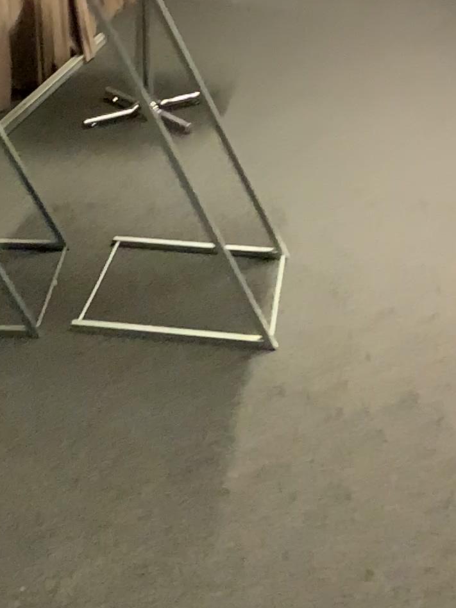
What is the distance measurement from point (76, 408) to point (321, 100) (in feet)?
8.79

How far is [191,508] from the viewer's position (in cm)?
229

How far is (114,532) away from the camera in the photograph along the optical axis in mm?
2211

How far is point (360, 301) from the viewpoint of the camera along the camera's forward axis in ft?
10.3

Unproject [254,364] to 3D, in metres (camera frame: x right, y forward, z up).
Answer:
(0.07, 2.82, -0.16)

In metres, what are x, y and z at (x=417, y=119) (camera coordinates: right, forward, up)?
(0.86, 4.64, 0.83)

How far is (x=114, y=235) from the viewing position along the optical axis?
11.4ft

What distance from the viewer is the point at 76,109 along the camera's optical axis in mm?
4612

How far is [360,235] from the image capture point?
11.6 feet

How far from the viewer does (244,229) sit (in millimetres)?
3572

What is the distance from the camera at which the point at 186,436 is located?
252 cm

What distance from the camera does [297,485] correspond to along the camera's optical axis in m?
2.37

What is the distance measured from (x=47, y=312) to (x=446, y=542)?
134 centimetres

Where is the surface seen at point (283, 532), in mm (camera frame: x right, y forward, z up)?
(113, 2239, -477)
